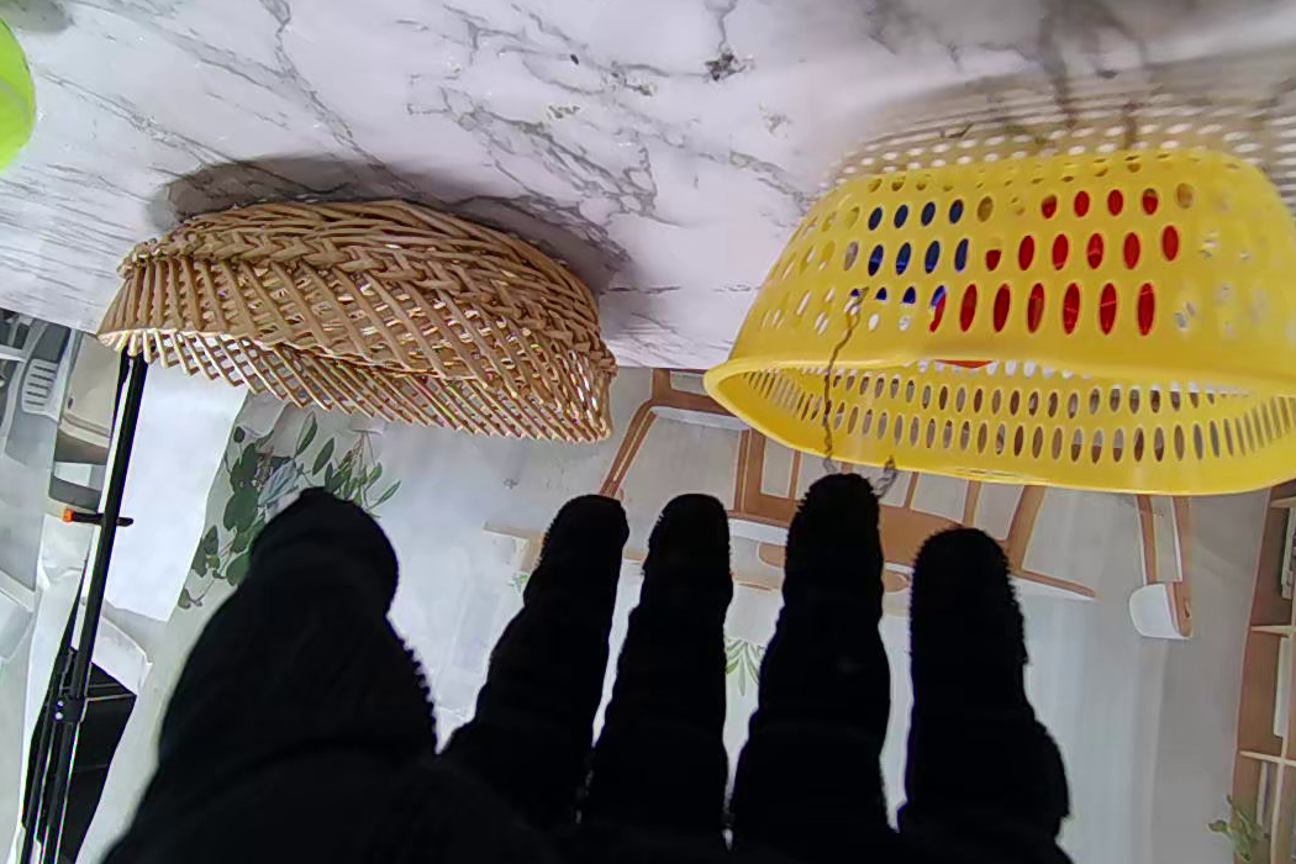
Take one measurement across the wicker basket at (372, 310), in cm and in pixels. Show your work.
Actual size ≈ 24.4 cm
Edge pixels: (123, 263), (604, 346)
Size in pixels = √((604 − 123)² + (346 − 263)²) = 488 px
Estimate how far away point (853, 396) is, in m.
0.299
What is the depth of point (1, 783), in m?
1.303
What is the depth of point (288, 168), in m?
0.274
